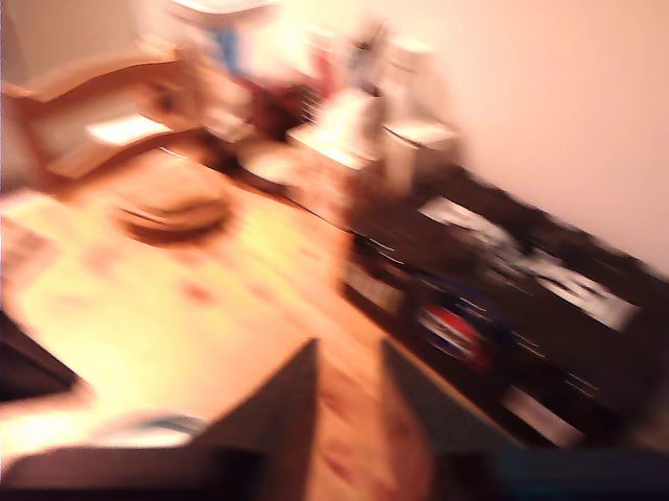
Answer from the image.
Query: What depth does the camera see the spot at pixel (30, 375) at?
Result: roughly 9.2 in
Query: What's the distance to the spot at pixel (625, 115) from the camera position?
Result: roughly 22.7 in
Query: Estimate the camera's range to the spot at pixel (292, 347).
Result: roughly 23.6 in
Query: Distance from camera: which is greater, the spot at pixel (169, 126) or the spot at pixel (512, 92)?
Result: the spot at pixel (169, 126)
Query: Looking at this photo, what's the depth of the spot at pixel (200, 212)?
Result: roughly 28.9 in
